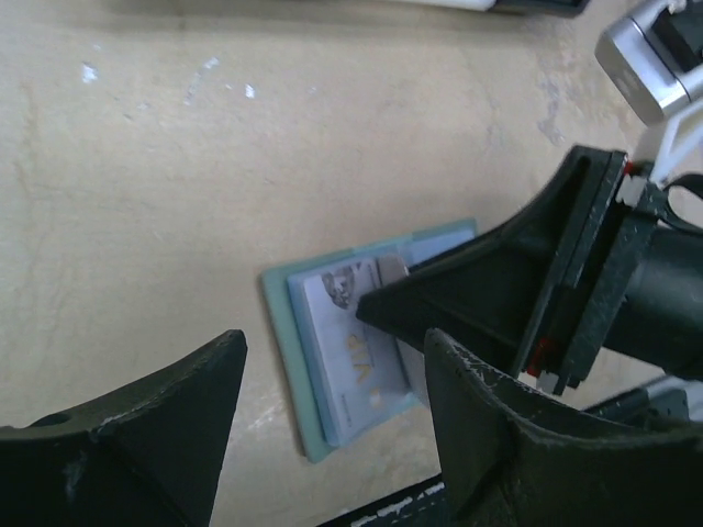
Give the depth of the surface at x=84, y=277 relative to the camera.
~6.9 inches
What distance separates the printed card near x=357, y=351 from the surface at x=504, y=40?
~11.0 inches
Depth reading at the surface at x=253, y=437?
~8.2 inches
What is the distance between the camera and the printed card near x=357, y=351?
~9.1 inches
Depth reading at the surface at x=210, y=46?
~8.2 inches
